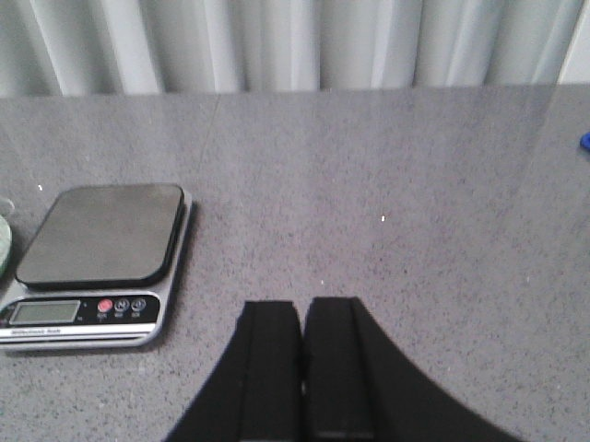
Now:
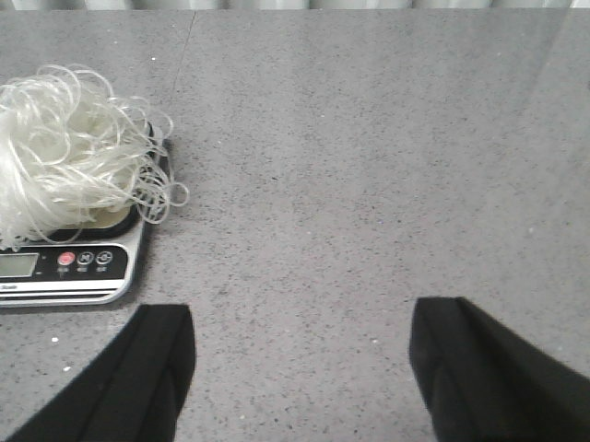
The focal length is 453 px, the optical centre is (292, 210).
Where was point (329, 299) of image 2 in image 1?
hidden
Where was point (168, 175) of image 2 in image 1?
[195, 232]
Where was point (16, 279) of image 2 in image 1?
[59, 324]
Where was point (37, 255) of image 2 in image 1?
[79, 303]
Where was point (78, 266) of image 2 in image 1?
[115, 312]
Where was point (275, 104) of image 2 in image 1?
[290, 170]
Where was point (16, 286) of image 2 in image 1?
[59, 330]
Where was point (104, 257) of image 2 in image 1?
[139, 304]
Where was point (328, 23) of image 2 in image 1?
[337, 101]
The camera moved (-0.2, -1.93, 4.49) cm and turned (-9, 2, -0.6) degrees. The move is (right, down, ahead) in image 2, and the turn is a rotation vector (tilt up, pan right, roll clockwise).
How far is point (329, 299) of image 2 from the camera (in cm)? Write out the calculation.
In image 1: hidden, so can't triangulate
Depth by eye: about 36.2 cm
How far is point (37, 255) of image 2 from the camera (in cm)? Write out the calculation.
In image 1: (79, 303)
Lens distortion: small
With the camera's turn undone = (79, 303) rotated by (9, -2, 0.6) degrees = (63, 229)
Parallax in x = 63 - 37 = 26 px
Pixels from centre = 63 - 292 = -229 px
Depth = (focal length * move right - pixels from centre * move ahead) / parallax = (453 * (-0.2) - (-229) * 4.49) / 26 = (-90.6 - (-1028.21)) / 26 = 937.61 / 26 = 36.1 cm
